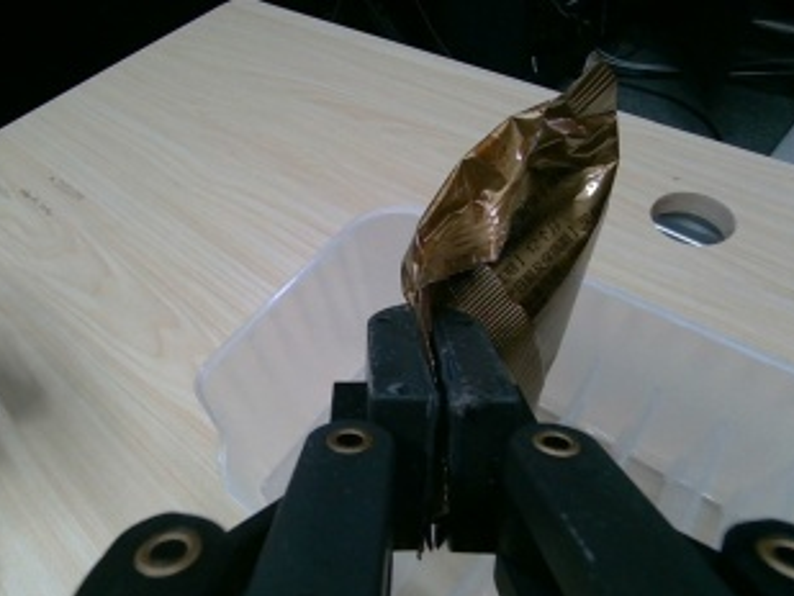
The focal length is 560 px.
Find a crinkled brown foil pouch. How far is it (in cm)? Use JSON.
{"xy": [499, 250], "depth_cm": 10.2}
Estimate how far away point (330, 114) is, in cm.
47.1
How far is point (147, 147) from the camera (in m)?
0.480
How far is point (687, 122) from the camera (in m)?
1.320
